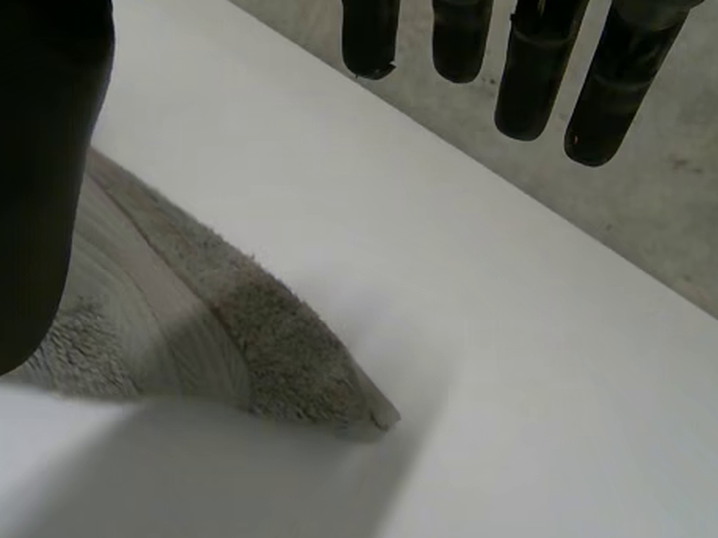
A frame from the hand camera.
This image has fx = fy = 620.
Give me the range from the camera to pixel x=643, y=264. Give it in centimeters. 66 cm from the camera.
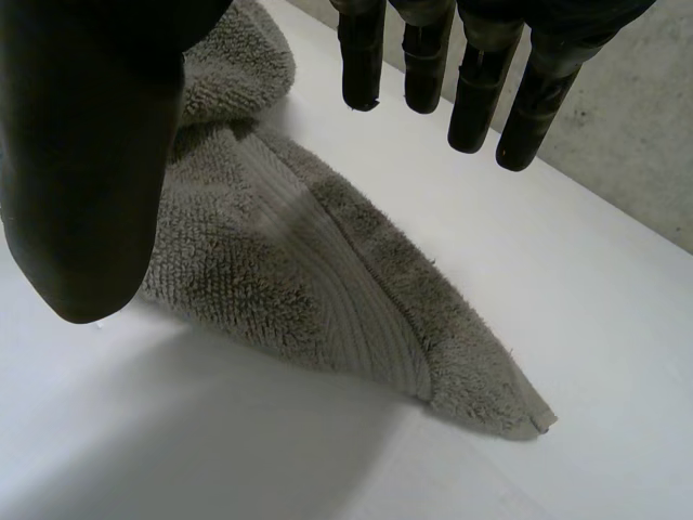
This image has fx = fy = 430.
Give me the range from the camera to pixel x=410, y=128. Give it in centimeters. 48 cm from the camera.
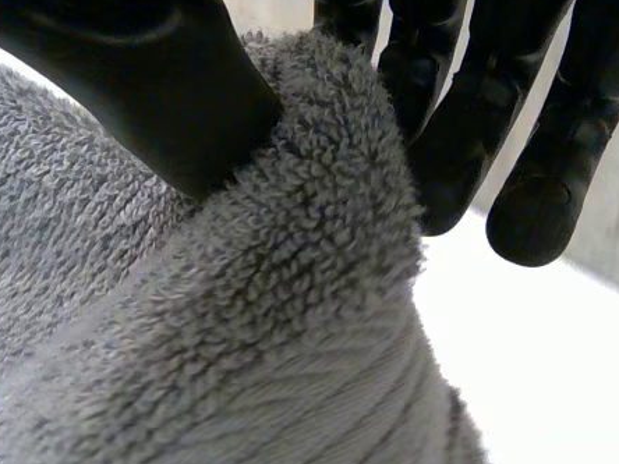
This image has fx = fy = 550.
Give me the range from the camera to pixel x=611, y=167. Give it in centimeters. 60 cm from the camera.
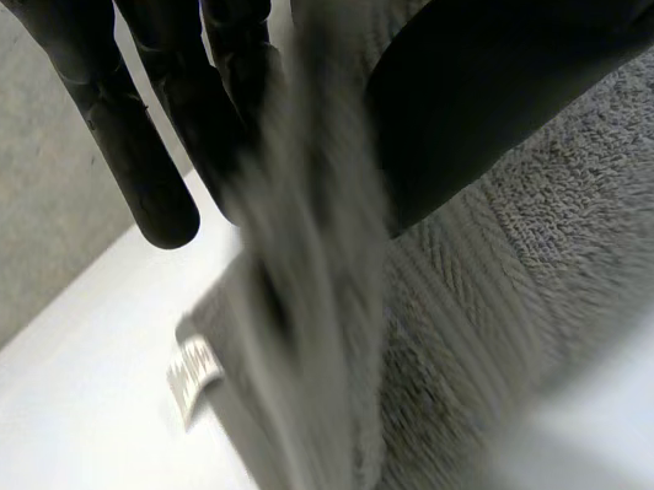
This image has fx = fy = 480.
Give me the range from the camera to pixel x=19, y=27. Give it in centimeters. 55 cm from the camera.
